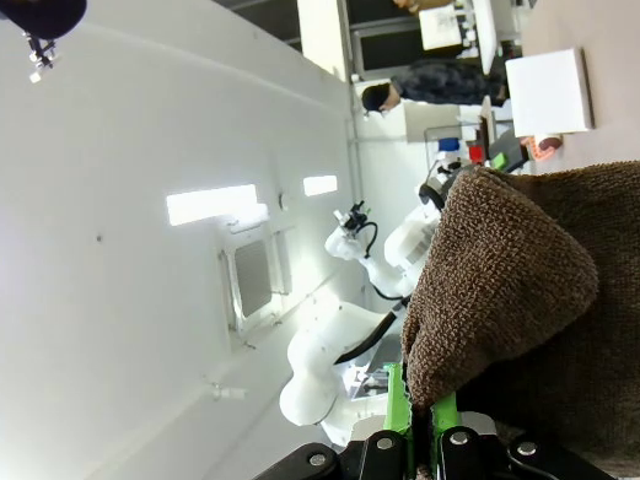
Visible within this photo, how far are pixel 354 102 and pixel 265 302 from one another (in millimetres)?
3183

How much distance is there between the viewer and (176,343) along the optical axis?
2.52 meters

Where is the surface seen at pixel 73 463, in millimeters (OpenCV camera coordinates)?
(-1139, 1004, 1650)

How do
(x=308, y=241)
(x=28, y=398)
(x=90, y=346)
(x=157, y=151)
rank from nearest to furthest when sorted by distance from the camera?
(x=28, y=398)
(x=90, y=346)
(x=157, y=151)
(x=308, y=241)

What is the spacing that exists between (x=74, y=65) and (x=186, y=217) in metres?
1.19

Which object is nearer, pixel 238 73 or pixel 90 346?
pixel 90 346

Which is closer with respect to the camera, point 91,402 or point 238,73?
point 91,402

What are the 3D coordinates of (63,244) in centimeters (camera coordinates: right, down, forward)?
(-116.8, 1.2, 181.3)

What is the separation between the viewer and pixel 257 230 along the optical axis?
11.939 feet

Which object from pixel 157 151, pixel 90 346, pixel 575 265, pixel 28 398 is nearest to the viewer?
pixel 575 265

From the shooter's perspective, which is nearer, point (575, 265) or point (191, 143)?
point (575, 265)

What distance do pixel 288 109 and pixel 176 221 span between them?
222.1 cm

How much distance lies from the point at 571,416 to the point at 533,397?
0.01 metres

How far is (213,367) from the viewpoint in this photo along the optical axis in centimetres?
283.7

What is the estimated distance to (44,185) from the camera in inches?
68.18

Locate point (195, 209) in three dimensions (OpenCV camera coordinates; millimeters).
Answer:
(-808, -203, 2843)

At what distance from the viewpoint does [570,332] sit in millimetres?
115

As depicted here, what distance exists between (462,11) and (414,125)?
63.13 inches

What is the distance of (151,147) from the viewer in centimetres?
245.9

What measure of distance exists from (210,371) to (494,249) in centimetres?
291.9

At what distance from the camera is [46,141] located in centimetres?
173.8

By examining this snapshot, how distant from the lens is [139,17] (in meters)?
2.32

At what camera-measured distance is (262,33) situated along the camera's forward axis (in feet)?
13.17
